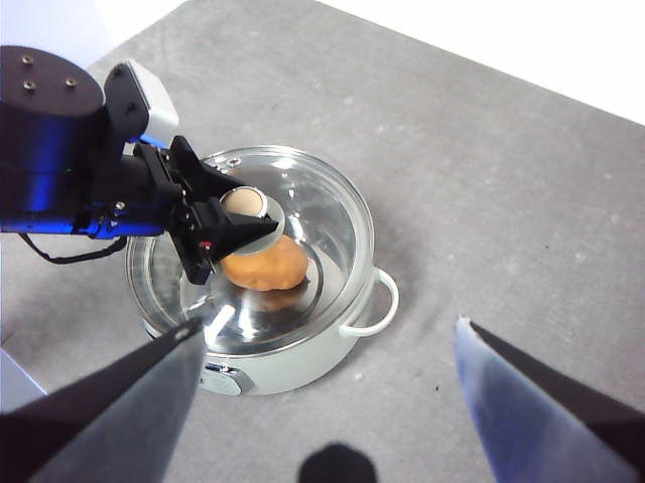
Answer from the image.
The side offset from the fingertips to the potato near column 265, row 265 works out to 66 mm left.
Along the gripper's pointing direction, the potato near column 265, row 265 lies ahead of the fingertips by 309 mm.
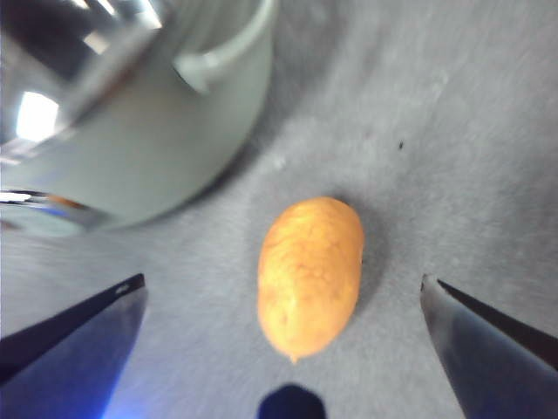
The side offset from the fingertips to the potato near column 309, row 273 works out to 12 mm right.
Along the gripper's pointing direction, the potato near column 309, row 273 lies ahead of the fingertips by 57 mm.
